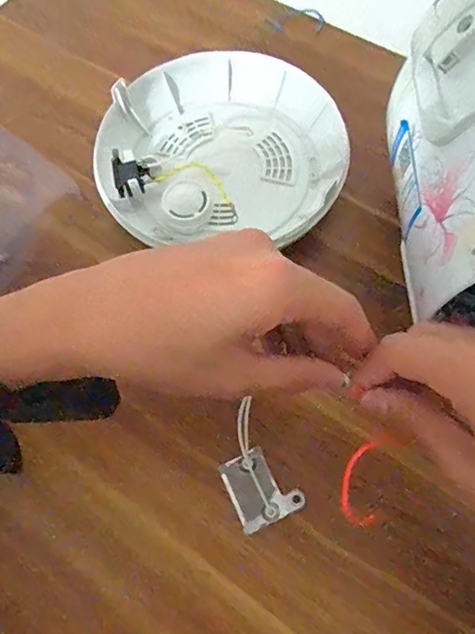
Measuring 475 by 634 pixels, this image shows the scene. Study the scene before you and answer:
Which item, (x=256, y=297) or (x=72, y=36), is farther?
(x=72, y=36)

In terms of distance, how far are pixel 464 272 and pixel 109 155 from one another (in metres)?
0.298

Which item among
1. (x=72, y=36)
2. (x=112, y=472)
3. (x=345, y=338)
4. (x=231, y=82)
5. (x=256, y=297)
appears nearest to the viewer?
(x=256, y=297)

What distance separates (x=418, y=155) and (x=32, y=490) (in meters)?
0.300

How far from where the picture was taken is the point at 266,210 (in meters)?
0.401

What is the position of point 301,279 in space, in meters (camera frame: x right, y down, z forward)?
(0.029, -0.017, 0.218)

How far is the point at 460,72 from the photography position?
242 mm

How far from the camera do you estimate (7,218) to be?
1.492ft

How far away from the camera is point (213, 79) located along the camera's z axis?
0.439 meters

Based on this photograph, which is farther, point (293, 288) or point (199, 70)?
point (199, 70)

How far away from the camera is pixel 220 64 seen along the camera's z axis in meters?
0.433

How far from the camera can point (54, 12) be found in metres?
0.521

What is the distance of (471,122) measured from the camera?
232 mm

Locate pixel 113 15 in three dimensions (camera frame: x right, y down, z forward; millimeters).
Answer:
(-141, -342, 544)

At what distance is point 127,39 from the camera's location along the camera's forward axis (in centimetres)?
56.7

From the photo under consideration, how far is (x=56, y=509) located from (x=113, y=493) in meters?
0.035

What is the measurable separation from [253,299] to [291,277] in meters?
0.020

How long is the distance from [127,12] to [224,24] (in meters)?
0.124

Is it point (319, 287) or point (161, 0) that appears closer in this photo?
point (319, 287)

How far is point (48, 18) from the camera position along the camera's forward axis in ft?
1.708

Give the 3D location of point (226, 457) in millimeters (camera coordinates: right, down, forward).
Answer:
(-7, 96, 327)

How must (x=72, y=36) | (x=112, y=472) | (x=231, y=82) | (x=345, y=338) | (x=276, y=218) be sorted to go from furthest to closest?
(x=72, y=36) > (x=231, y=82) > (x=276, y=218) > (x=112, y=472) > (x=345, y=338)

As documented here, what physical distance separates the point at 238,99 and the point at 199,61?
4.7 centimetres
